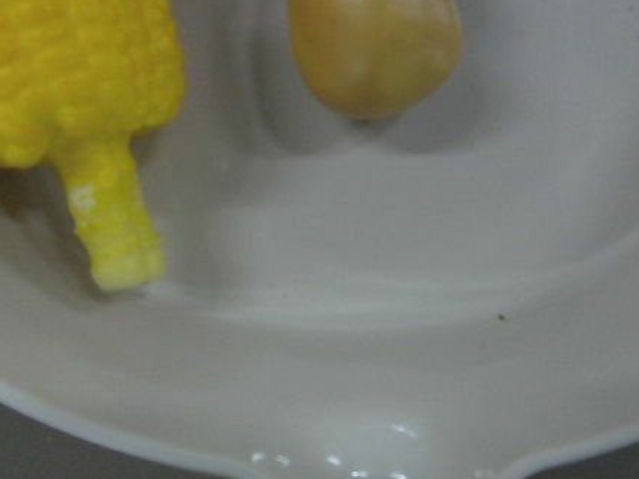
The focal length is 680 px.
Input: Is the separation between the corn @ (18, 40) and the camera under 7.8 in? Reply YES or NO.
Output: YES
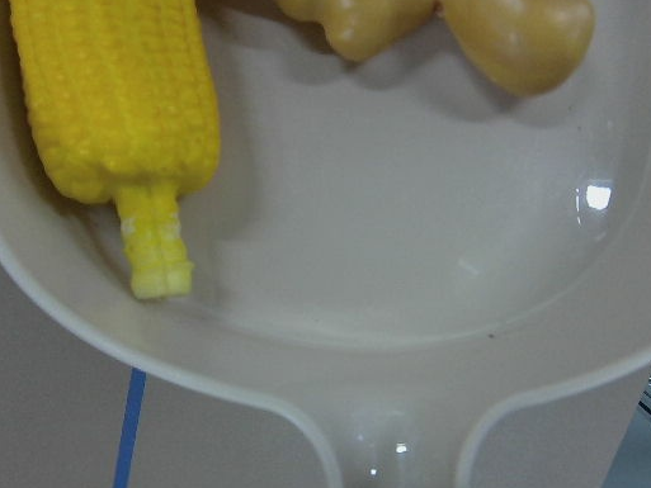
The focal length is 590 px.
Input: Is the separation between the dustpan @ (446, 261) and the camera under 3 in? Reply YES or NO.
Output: NO
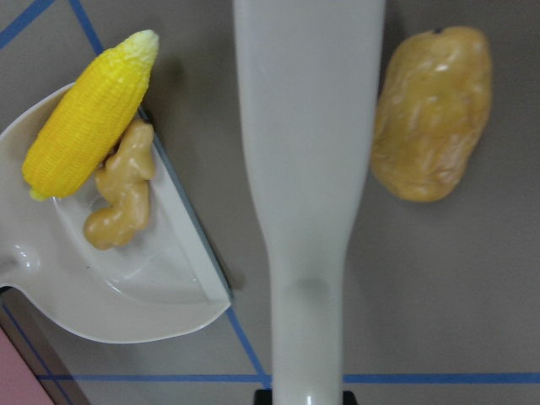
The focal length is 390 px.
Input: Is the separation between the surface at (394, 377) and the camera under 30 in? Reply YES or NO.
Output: YES
